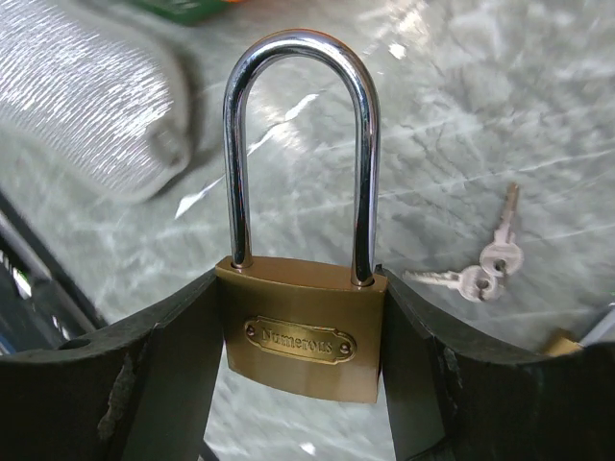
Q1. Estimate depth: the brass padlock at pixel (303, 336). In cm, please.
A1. The brass padlock at pixel (303, 336) sits about 12.1 cm away.

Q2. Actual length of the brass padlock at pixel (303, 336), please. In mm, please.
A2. It comes to about 113 mm.

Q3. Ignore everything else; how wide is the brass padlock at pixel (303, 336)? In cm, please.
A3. My estimate is 4.6 cm.

